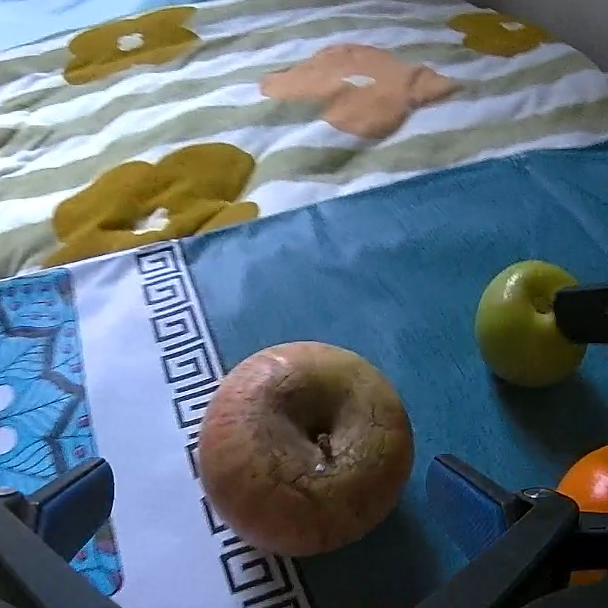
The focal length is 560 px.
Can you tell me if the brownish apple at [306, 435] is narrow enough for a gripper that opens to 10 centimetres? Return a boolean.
True

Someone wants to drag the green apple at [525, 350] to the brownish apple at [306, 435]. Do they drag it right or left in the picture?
Left.

